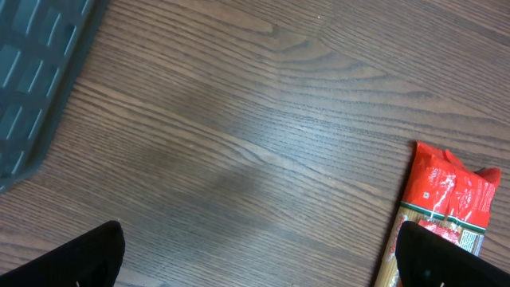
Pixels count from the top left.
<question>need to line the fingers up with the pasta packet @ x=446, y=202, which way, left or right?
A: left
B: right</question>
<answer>B: right</answer>
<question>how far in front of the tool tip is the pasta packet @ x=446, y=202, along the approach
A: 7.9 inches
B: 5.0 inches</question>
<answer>B: 5.0 inches</answer>
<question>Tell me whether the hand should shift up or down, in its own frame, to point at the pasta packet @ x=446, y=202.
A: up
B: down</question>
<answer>B: down</answer>
